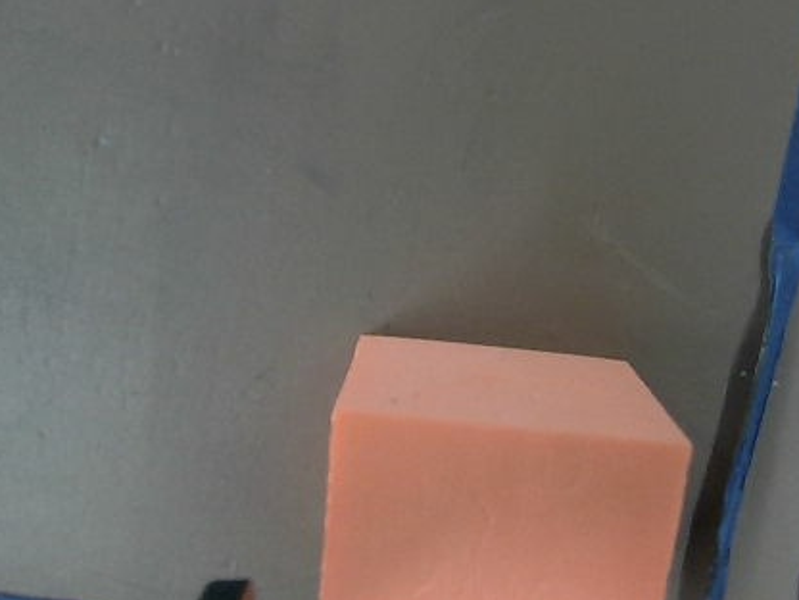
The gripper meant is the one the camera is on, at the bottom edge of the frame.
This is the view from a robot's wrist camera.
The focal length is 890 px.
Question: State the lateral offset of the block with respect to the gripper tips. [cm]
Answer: Left: 0.4 centimeters

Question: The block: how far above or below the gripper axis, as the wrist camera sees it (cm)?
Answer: Up: 1.1 centimeters

